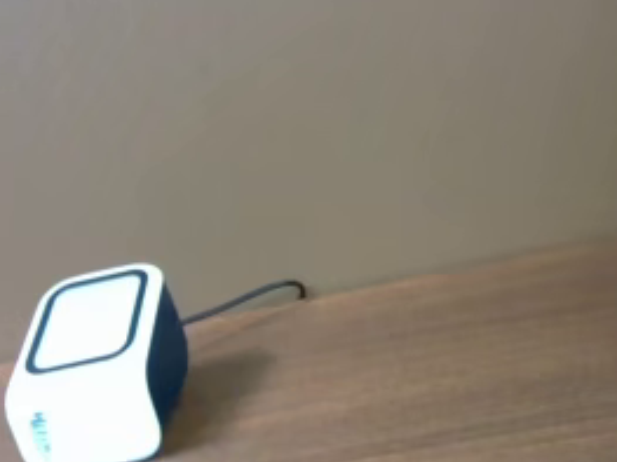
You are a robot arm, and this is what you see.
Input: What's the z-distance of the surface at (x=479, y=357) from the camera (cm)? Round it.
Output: 48
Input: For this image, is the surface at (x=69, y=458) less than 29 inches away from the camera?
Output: yes
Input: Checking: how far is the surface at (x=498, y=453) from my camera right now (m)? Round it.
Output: 0.39
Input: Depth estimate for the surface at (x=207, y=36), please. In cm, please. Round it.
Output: 58
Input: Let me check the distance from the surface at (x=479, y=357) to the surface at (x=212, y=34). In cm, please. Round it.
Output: 30
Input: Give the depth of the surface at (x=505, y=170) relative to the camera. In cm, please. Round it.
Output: 58
